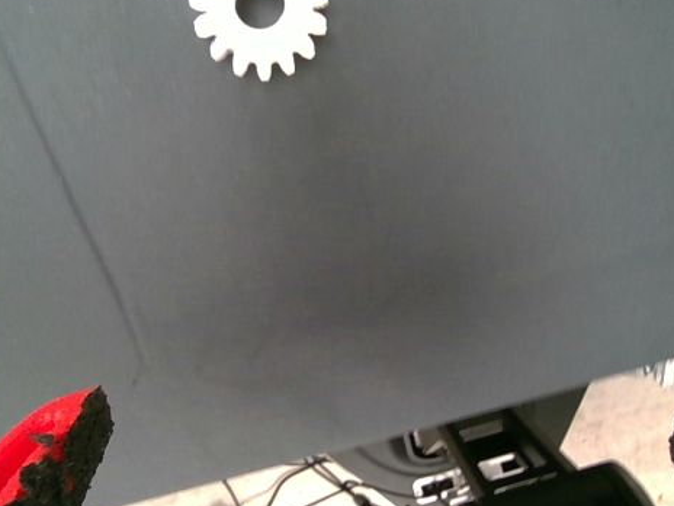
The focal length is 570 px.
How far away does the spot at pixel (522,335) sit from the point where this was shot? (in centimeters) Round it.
About 27 cm.

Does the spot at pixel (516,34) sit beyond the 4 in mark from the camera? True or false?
True.

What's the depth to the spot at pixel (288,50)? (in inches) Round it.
About 8 in.

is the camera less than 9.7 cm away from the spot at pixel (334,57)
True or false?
False.

